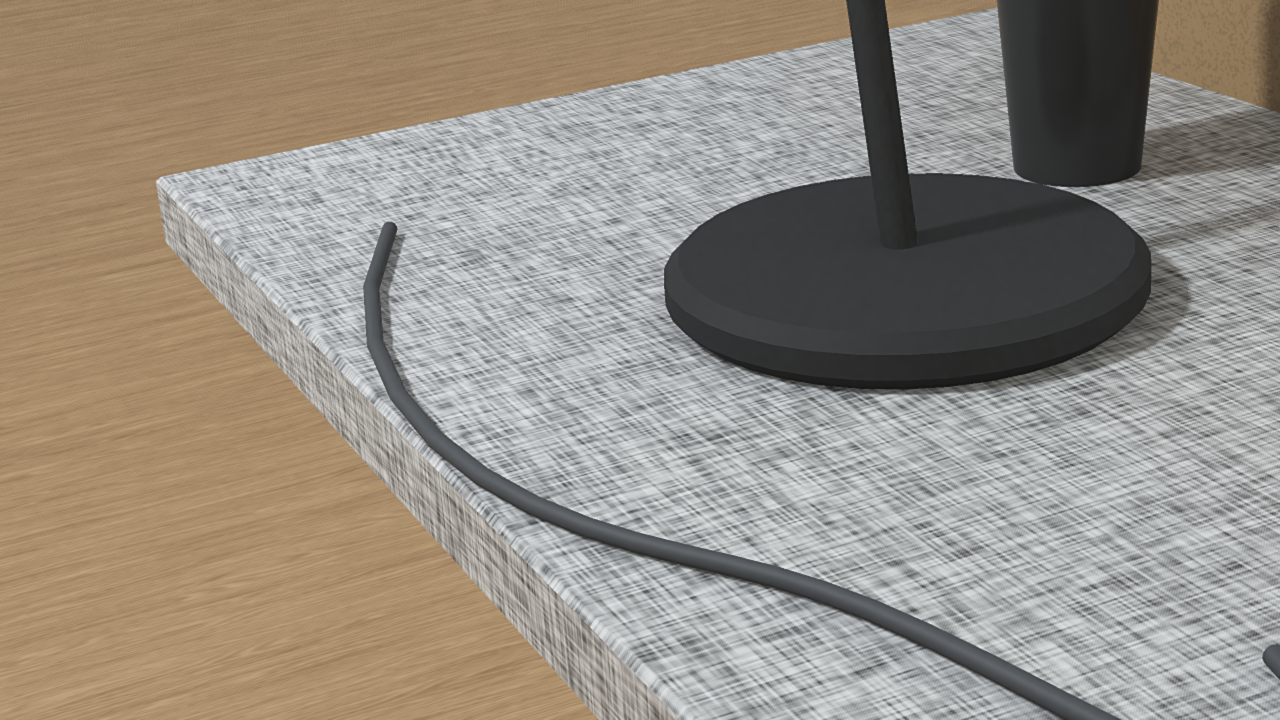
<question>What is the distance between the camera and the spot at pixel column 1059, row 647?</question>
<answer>roughly 0.517 m</answer>
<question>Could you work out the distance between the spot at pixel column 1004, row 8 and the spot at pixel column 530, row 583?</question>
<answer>roughly 0.324 m</answer>
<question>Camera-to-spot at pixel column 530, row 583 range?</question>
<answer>roughly 0.580 m</answer>
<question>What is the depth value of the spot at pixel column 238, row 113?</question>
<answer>roughly 3.583 m</answer>
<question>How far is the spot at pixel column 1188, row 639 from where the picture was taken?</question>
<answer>roughly 0.516 m</answer>
